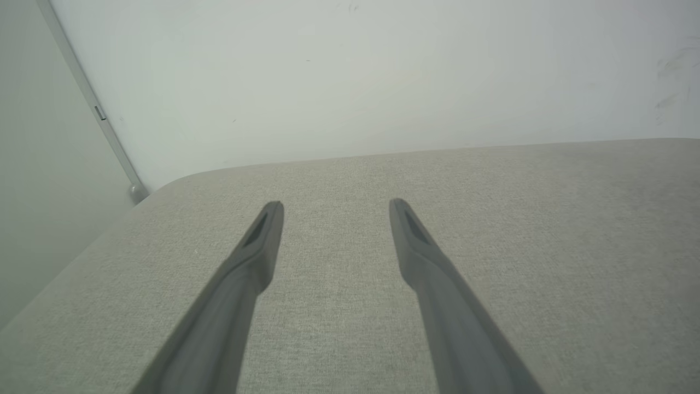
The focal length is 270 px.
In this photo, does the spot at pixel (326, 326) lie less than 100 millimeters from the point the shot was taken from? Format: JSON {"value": false}
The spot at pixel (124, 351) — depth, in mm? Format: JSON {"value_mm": 209}
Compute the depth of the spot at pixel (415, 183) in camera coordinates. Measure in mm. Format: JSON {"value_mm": 384}
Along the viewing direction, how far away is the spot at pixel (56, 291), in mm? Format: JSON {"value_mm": 281}
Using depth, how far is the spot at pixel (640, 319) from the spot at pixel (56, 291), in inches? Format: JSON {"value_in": 22.1}
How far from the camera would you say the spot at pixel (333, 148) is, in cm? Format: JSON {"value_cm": 70.3}
